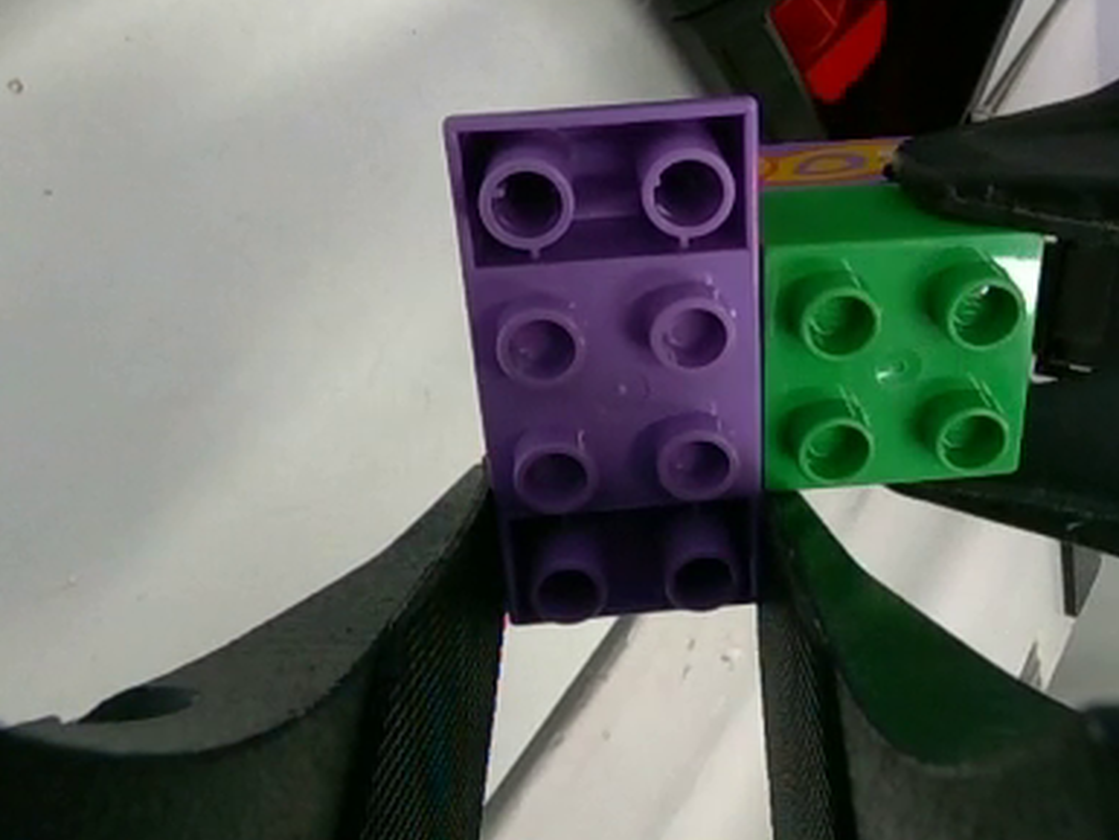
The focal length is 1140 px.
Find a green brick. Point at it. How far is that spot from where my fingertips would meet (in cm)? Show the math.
Where the fingertips would meet: pixel (633, 491), depth ≈ 14.9 cm
Green brick: pixel (899, 306), depth ≈ 12.5 cm
Forward = object depth − fingertip depth = 12.5 − 14.9 = -2.4 cm
Right of the fingertips ≈ 3.0 cm
Down from the fingertips ≈ -2.3 cm
Total distance = √(forward² + right² + down²) = √((-2.4)² + 3.0² + (-2.3)²) = 4.5 cm
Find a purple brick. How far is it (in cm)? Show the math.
Location: (608, 239)
Opposite edges: (468, 318), (755, 299)
Size in the image = √((755 − 468)² + (318 − 299)²) = 288 px
Physical size ≈ 3.0 cm
Distance from the camera = focal length × physical size ÷ size in the image = 1140 × 3.0 ÷ 288 = 11.9 cm
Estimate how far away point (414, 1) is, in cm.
31.5
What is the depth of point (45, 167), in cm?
24.1
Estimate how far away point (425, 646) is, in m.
0.096
